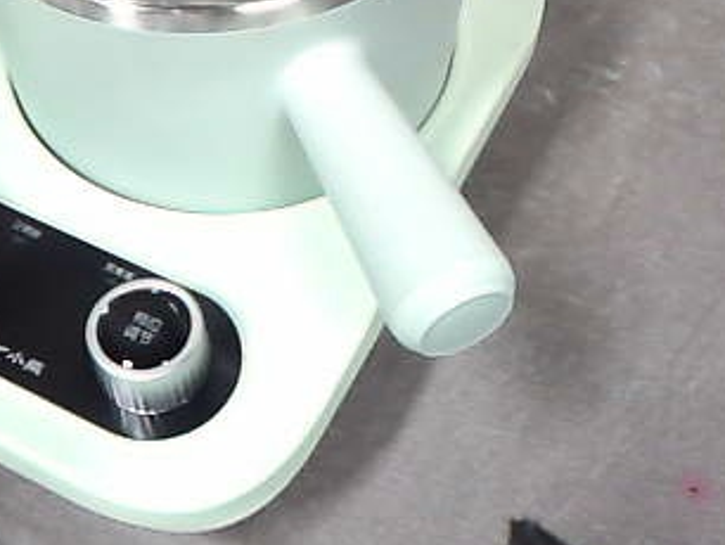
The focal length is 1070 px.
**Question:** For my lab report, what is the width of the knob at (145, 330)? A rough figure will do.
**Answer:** 31mm

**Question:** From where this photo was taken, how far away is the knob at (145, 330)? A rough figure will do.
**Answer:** 293mm

